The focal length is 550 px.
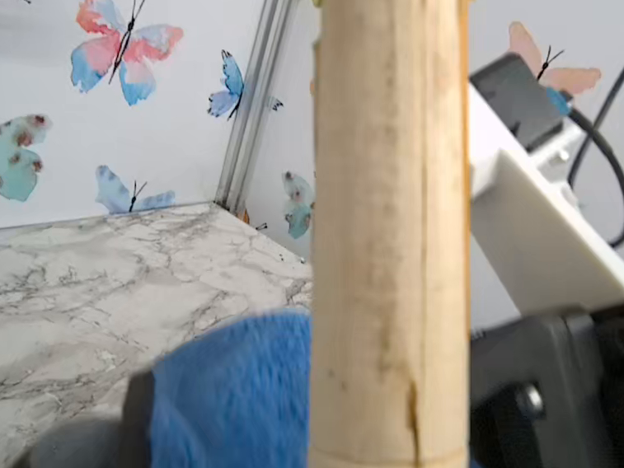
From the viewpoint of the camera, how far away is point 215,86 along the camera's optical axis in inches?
31.25

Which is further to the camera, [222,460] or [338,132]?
[222,460]

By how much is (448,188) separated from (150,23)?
0.678 meters

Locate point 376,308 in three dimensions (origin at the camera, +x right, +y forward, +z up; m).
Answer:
(0.008, 0.068, -0.009)

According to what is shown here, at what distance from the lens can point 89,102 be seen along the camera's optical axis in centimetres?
65.8

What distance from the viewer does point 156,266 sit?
633 millimetres

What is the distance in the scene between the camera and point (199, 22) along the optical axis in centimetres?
72.9

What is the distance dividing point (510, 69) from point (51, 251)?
1.790 ft

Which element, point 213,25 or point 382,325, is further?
point 213,25

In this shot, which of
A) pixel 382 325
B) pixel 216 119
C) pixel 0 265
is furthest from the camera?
pixel 216 119

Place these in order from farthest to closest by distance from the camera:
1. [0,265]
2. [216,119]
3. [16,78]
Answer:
[216,119]
[16,78]
[0,265]

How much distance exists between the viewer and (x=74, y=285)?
557mm

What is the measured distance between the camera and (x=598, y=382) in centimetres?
13.4

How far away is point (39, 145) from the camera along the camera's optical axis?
0.631 m

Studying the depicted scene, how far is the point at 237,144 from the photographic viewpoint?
2.814ft

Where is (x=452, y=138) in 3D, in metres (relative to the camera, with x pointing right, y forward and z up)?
(0.018, 0.070, 0.011)

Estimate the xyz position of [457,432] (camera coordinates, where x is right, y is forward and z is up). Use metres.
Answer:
(0.020, 0.072, -0.025)

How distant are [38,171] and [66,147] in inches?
1.56

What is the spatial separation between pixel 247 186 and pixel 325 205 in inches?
32.11

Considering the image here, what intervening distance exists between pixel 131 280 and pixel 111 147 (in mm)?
188

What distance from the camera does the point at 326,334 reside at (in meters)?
0.072

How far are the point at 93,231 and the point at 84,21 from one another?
21.2 cm

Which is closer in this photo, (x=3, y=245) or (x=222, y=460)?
(x=222, y=460)
